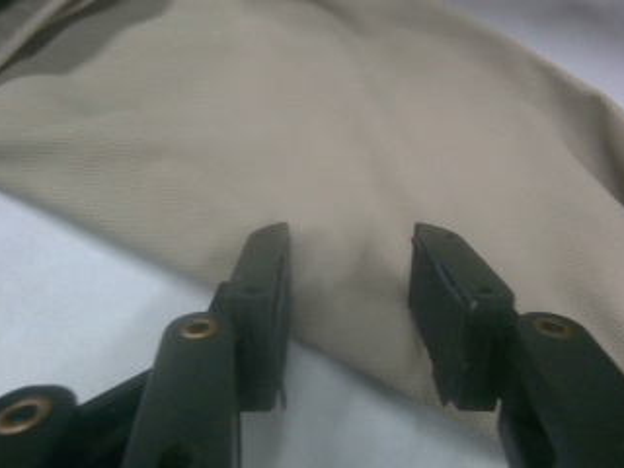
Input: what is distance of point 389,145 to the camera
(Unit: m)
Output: 0.128
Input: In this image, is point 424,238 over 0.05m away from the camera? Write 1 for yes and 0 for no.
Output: 1
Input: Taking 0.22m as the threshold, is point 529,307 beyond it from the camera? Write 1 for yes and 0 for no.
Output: 0
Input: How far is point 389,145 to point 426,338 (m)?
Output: 0.063
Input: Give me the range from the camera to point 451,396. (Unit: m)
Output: 0.076
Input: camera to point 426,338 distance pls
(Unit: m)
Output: 0.088
